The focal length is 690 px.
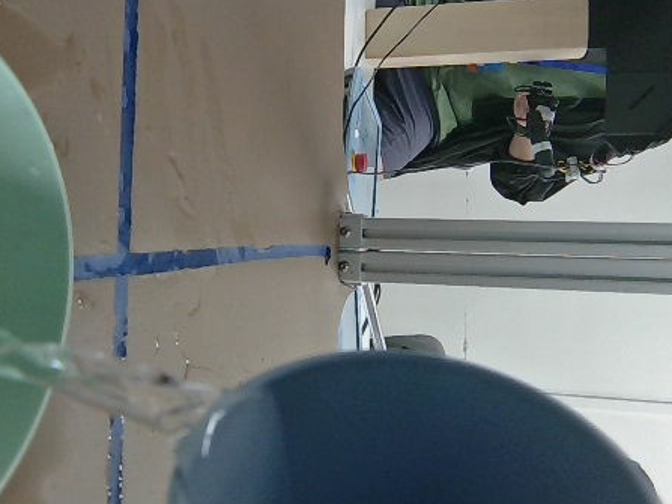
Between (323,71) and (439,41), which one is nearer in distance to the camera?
(323,71)

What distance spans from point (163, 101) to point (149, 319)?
0.102 meters

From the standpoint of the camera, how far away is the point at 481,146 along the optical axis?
1.673 metres

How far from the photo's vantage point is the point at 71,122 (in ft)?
0.839

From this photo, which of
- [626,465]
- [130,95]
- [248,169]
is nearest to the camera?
[626,465]

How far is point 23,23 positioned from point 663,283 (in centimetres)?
54.0

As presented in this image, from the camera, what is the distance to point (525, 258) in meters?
0.618

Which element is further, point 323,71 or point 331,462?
point 323,71

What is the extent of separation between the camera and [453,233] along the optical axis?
0.632 meters

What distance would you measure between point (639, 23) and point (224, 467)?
4.088ft

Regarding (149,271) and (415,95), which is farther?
(415,95)

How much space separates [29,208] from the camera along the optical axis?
0.184 meters

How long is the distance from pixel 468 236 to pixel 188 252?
336 millimetres

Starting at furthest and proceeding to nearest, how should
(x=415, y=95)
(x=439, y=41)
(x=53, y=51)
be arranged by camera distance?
(x=415, y=95) > (x=439, y=41) > (x=53, y=51)

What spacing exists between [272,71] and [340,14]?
21.4 centimetres

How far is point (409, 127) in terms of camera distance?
60.52 inches

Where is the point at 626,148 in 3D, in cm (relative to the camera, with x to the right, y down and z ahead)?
(51.4, -18.4, 123.3)

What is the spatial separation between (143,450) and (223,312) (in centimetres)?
10.4

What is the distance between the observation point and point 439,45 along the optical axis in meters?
1.258

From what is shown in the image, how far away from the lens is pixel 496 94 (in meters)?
1.602

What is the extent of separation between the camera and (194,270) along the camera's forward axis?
364 mm

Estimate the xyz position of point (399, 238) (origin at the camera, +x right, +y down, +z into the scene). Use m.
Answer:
(0.058, -0.013, 0.643)

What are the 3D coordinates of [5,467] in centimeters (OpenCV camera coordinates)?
(-7.9, 5.2, 16.8)
